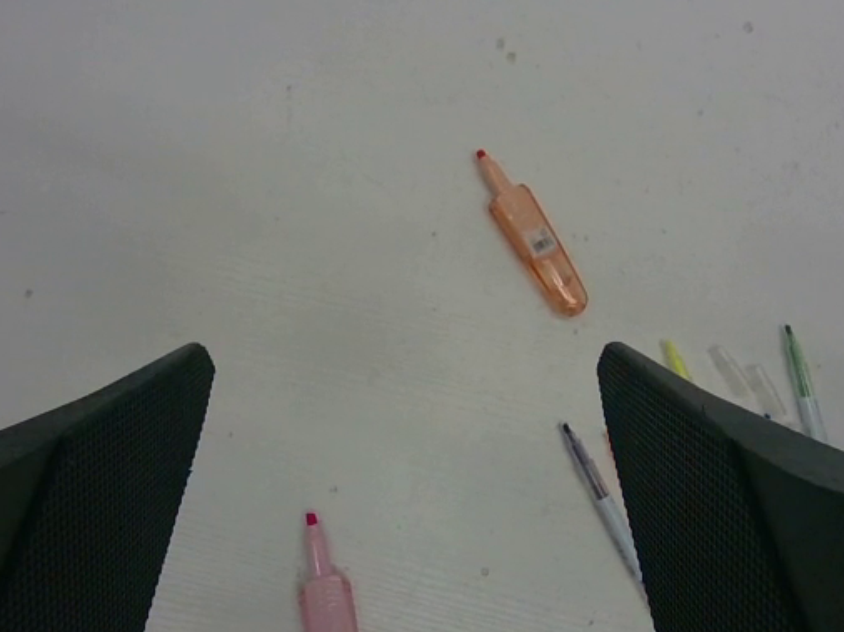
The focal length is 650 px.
Input: Compute the distance along the gripper's forward axis from the finger tips to the yellow pen seen at (664,344). Answer in a sentence.
Output: The approach-axis offset between the TCP and the yellow pen seen at (664,344) is 15 cm.
Input: Compute the distance along the gripper's forward axis from the finger tips to the translucent orange marker seen at (524,224). Answer in a sentence.
Output: The approach-axis offset between the TCP and the translucent orange marker seen at (524,224) is 20 cm.
Input: Should the end effector go left or right so it's aligned with the yellow pen seen at (664,344)? Answer in a sentence.
Output: The yellow pen seen at (664,344) lies to the gripper's right.
Input: The pink-orange pen seen at (327,604) is to the right of the end effector, true? Write 1 for yes and 0 for no.
Output: 0
Input: right shift needed to reach the translucent orange marker seen at (524,224)? Write 1 for yes and 0 for no.
Output: 1
